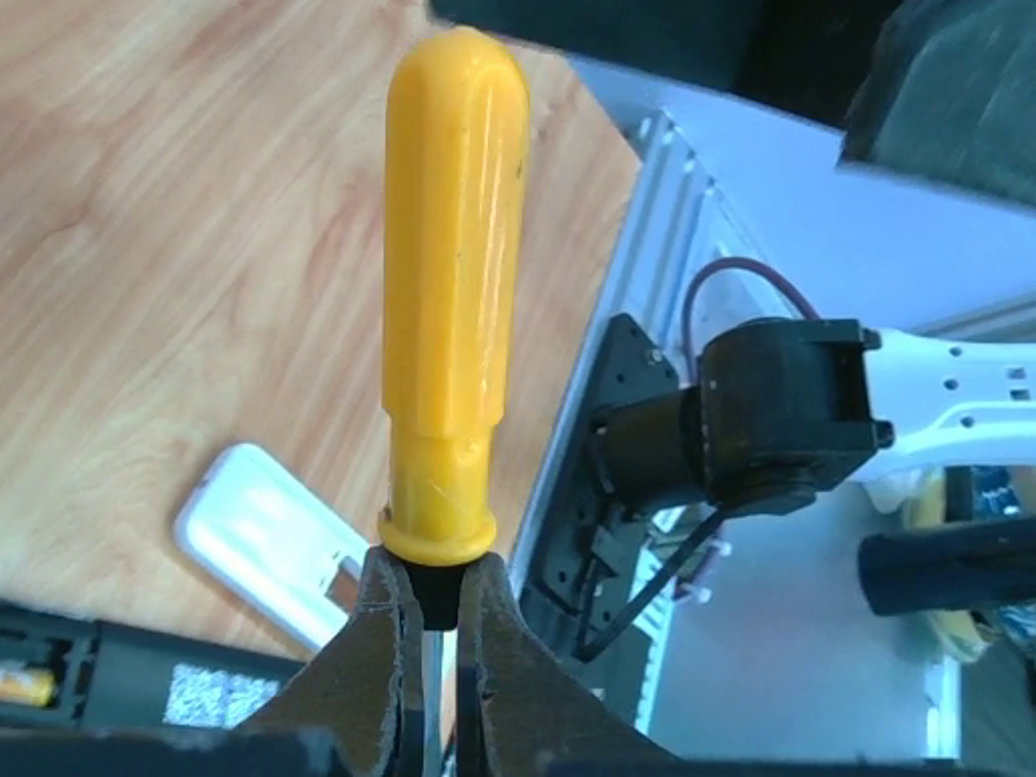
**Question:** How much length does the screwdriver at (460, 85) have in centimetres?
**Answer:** ~7.5 cm

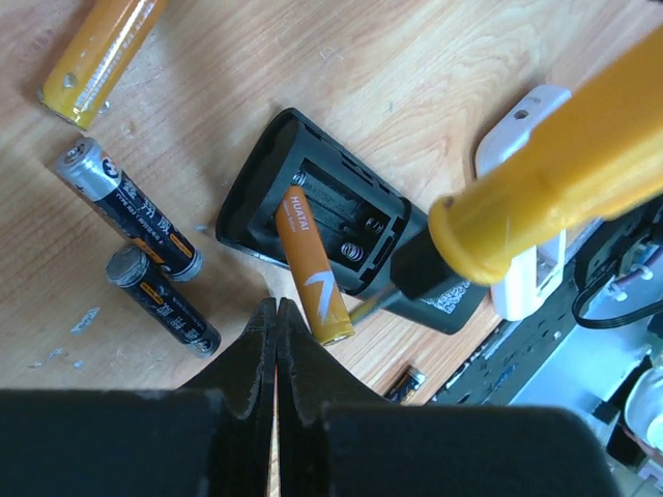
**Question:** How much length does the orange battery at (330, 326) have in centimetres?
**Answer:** ~3.9 cm

